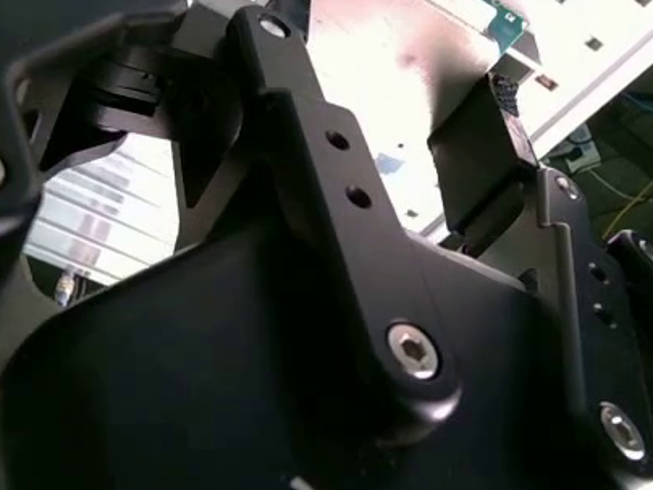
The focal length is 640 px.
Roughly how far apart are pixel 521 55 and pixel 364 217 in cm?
32.6

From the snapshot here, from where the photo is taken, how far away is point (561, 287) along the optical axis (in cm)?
9.7

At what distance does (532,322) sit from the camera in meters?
0.096

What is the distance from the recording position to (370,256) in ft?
0.253

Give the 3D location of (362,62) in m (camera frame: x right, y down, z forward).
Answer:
(0.008, -0.042, 0.145)

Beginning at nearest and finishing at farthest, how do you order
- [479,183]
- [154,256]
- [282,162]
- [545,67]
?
[282,162], [479,183], [545,67], [154,256]

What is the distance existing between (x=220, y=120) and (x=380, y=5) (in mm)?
50

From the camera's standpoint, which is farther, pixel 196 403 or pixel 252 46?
pixel 252 46

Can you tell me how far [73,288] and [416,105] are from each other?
0.563 metres

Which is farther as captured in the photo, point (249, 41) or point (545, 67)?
point (545, 67)

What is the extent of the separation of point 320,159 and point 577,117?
1.368 feet

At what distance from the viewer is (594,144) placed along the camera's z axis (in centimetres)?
147.0

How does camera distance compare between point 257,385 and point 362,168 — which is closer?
point 257,385

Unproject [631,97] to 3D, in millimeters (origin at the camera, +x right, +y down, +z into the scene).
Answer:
(633, -304, 1292)

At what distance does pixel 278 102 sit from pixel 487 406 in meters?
0.050

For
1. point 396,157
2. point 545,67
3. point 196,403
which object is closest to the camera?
point 196,403

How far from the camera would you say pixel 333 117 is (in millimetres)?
95

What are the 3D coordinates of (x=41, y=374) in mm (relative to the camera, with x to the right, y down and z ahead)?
(-26, 12, 60)

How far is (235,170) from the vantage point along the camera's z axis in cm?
10.2

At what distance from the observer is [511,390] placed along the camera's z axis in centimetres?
8.4

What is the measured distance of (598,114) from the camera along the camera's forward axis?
4.598 ft

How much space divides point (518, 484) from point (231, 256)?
42mm

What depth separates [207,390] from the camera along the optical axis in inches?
2.55
